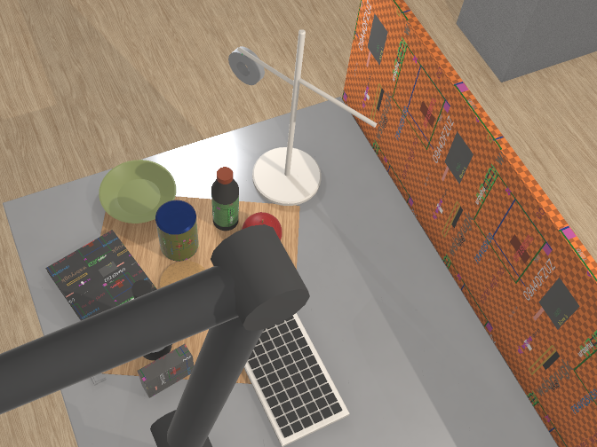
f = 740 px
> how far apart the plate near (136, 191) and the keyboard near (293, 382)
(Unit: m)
0.51
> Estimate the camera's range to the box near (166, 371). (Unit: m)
1.23
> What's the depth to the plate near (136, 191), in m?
1.49
